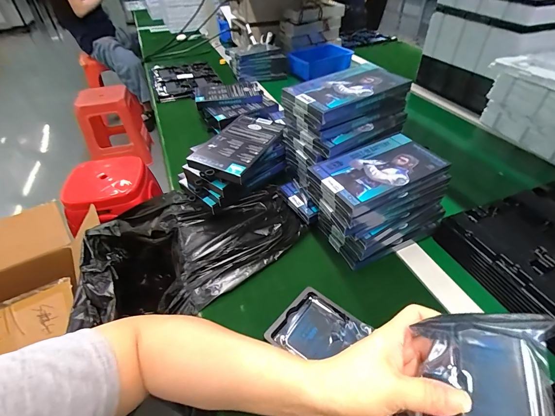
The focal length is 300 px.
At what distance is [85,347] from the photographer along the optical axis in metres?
0.277

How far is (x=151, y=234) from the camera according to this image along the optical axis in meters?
0.604

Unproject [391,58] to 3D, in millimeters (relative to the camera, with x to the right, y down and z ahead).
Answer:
(478, -627, 1262)

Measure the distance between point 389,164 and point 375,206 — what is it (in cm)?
7.5

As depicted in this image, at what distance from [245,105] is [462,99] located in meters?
0.612

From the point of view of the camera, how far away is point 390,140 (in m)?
0.444

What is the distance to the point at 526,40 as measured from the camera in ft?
2.266

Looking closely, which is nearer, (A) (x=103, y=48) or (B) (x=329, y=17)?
(B) (x=329, y=17)

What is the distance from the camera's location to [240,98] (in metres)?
0.756

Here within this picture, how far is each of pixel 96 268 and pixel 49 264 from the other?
413 mm

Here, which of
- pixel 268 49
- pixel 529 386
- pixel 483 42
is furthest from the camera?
pixel 268 49

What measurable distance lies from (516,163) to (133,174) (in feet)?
4.108

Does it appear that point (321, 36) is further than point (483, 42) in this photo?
Yes

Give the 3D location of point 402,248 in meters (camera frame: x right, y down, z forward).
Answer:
(0.192, 0.062, 0.464)

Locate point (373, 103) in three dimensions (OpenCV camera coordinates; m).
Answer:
(0.137, -0.149, 0.427)

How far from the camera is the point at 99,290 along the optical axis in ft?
2.396

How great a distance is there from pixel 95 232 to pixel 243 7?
922 millimetres

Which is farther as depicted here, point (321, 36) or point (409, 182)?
point (321, 36)

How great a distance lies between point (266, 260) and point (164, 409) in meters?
0.739

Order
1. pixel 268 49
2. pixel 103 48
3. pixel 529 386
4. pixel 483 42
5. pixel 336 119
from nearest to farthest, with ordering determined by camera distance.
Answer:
1. pixel 529 386
2. pixel 336 119
3. pixel 483 42
4. pixel 268 49
5. pixel 103 48

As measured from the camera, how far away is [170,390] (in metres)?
0.300

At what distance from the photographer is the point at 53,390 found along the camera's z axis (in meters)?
0.235

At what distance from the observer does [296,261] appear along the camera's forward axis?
45.6cm
